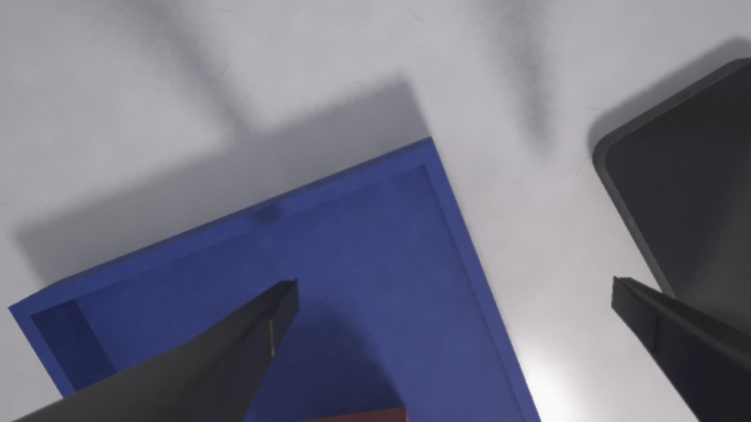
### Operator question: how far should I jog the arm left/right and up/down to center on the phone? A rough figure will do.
12 centimeters to the right / 2 centimeters up

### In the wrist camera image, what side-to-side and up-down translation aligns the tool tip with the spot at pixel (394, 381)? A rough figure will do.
2 centimeters to the left / 6 centimeters down

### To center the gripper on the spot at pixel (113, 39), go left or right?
left

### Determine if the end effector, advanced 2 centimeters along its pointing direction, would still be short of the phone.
yes

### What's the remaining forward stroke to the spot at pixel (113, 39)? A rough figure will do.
approx. 4 centimeters

